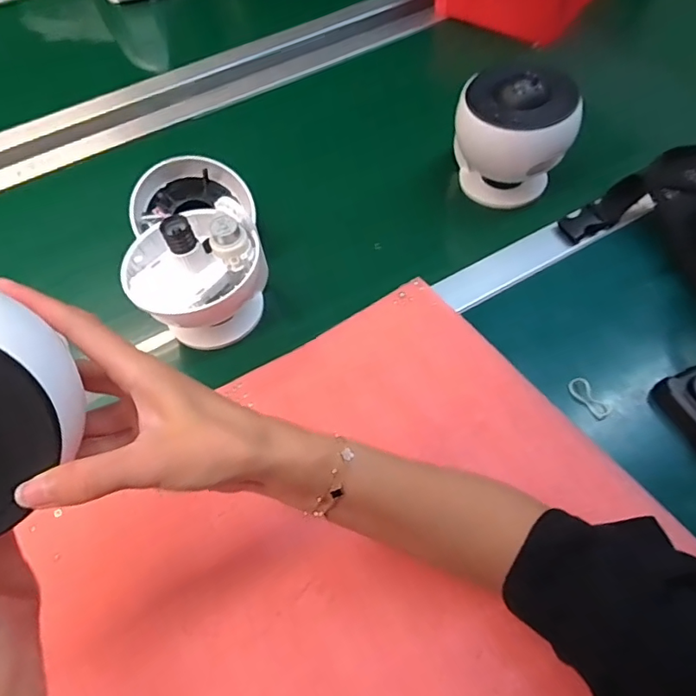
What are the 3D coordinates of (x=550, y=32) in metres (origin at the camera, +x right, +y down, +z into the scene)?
(0.280, -0.437, 0.712)

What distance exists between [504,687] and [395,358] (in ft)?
0.813

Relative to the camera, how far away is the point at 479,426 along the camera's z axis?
41.0 cm

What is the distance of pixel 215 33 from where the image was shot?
47.62 inches

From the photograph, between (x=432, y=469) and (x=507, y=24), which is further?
(x=507, y=24)

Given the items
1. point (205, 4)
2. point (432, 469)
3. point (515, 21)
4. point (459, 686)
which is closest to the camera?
point (432, 469)

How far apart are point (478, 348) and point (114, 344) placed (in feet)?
0.975

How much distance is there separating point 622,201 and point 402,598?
45.0 centimetres

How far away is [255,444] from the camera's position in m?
0.245

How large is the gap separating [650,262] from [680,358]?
96mm

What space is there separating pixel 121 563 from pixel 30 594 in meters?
0.099

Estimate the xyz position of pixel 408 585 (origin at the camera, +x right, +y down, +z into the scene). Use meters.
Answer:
(0.042, 0.163, 0.354)

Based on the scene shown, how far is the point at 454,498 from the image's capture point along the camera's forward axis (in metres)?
0.287

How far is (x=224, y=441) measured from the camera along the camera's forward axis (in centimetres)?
23.9

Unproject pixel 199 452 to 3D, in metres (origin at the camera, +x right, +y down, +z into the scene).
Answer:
(-0.067, 0.048, 0.234)

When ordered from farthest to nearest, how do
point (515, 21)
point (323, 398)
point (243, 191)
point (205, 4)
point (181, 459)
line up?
point (205, 4) > point (515, 21) > point (243, 191) > point (323, 398) > point (181, 459)

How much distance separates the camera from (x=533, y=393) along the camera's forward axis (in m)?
0.418

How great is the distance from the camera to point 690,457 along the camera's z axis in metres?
0.399

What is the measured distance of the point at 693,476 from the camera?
0.396m

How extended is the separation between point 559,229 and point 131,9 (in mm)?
825

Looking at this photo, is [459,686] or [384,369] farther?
[384,369]

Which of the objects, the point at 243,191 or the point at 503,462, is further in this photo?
the point at 243,191

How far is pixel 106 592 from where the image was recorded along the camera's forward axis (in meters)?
0.359
